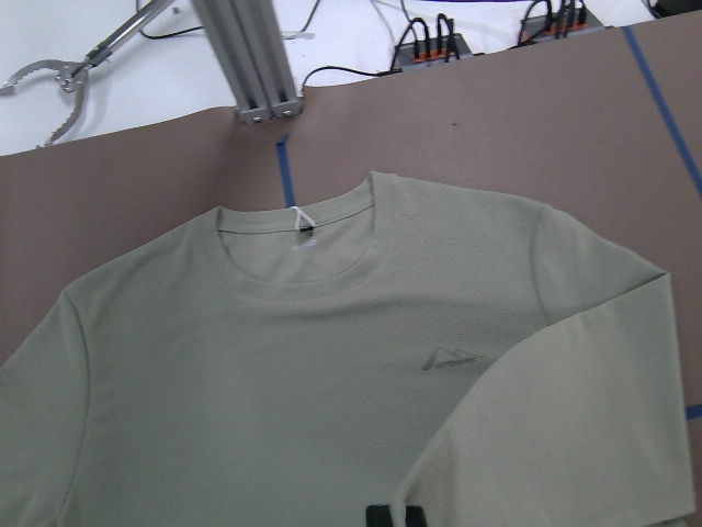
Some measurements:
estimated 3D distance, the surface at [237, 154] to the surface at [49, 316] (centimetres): 24.5
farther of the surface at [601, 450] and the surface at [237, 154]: surface at [237, 154]
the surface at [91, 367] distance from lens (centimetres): 47.4
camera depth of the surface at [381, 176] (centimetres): 51.6
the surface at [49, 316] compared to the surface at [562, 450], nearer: surface at [562, 450]
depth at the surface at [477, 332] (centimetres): 46.1
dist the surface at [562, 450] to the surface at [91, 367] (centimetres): 42.0
